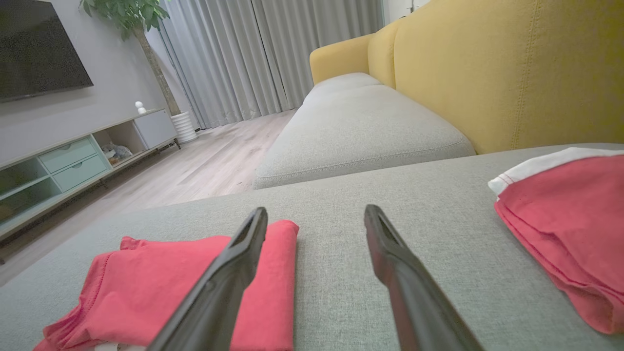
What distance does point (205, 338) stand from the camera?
0.188 ft

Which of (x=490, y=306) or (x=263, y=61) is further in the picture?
(x=263, y=61)

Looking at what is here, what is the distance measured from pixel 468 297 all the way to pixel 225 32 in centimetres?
403.8

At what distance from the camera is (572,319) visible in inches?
5.68

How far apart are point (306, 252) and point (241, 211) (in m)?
0.164

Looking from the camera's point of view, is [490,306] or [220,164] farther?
[220,164]

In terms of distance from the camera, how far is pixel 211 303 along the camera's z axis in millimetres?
65

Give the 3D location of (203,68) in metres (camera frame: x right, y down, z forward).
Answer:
(-1.598, -1.850, 3.477)

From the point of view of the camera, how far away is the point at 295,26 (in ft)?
10.319

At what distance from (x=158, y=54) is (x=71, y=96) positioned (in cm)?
148.5

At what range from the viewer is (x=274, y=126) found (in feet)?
9.304

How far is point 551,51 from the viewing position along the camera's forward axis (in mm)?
377

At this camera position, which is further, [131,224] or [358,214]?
[131,224]

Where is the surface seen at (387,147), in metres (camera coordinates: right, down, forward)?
(0.176, -0.111, 0.562)

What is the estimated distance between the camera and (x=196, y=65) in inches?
136.31

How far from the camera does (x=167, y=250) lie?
0.247m

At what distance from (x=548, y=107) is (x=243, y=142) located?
237.2 cm
